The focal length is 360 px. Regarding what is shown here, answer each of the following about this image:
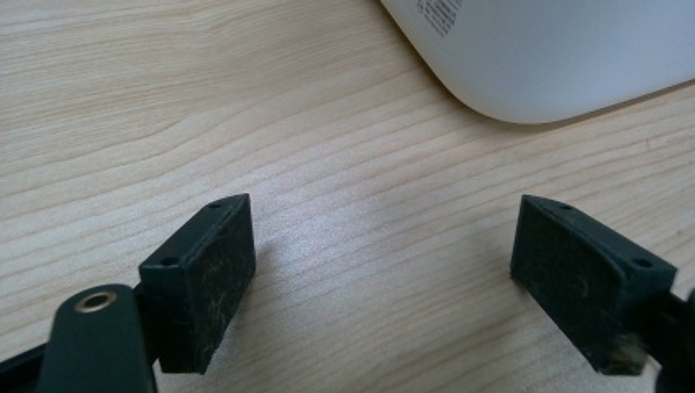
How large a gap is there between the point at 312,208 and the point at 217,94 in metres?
0.061

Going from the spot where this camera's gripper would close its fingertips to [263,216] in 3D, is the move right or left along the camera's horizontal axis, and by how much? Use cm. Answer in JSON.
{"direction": "left", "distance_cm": 3.6}

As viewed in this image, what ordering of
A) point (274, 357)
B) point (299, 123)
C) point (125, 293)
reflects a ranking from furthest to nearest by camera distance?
point (299, 123), point (274, 357), point (125, 293)

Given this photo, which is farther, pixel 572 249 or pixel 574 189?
pixel 574 189

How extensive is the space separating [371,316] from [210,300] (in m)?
0.045

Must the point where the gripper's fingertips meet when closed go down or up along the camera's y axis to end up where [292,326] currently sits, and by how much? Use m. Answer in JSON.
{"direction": "down", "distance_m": 0.028}

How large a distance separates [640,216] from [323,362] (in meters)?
0.107

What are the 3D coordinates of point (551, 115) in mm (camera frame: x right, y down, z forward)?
(68, -27, 118)

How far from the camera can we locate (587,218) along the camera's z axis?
7.7 cm

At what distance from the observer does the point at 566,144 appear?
0.124m

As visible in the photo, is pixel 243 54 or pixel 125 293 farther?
pixel 243 54

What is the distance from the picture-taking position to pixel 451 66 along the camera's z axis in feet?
0.403

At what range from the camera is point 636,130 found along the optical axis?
0.418 ft

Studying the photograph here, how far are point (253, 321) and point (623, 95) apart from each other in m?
0.141

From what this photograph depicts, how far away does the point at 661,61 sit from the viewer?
114 millimetres

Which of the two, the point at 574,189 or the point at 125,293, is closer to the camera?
the point at 125,293

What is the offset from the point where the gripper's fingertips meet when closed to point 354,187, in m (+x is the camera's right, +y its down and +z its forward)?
(-0.007, -0.010, 0.002)

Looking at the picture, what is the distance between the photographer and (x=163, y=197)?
0.114 meters

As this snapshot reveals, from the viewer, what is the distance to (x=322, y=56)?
0.144 meters

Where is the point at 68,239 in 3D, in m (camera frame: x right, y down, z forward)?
(-0.085, 0.013, 0.107)

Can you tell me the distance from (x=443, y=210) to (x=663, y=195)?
7.3 cm

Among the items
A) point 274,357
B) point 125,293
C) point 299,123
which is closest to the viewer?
point 125,293

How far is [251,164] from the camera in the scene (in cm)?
12.0

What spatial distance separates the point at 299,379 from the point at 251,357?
0.54 inches

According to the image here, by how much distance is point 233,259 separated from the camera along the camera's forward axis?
0.259 feet

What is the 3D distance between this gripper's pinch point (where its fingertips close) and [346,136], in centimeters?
3.3

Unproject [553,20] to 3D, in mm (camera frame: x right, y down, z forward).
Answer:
(56, -48, 96)
